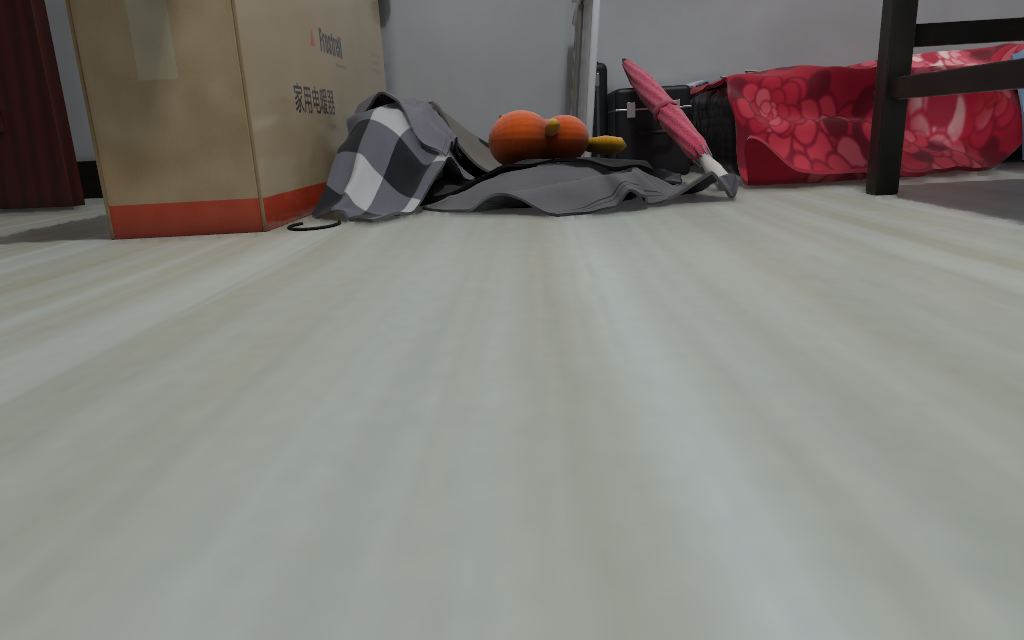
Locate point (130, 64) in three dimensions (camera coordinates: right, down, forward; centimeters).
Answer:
(-52.6, -35.2, 101.0)

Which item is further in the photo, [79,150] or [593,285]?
[79,150]

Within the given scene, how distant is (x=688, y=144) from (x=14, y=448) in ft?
4.04

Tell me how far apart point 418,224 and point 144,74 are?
0.43 meters

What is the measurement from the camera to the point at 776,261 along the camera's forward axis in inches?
25.16

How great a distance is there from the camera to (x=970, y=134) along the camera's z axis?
1399 mm

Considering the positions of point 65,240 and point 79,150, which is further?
point 79,150

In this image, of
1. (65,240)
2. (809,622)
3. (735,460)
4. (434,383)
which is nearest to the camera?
(809,622)

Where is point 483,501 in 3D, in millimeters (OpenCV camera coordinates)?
(-10, 63, 254)

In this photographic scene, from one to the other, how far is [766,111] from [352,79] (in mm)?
873

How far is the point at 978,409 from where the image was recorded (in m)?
0.31

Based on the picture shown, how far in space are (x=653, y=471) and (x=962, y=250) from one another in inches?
20.41

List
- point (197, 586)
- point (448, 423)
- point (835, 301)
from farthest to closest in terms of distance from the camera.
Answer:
1. point (835, 301)
2. point (448, 423)
3. point (197, 586)

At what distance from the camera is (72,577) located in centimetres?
22.2

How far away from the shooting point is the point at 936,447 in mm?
275

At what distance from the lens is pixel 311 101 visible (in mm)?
1304

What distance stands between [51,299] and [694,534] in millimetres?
640

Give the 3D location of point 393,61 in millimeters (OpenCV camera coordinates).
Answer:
(-321, -700, 1985)

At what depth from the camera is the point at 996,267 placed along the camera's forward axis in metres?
0.57

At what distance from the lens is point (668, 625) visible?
0.611 ft

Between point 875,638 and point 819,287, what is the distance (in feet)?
1.30

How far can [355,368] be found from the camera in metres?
0.41

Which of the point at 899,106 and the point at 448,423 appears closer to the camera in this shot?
the point at 448,423
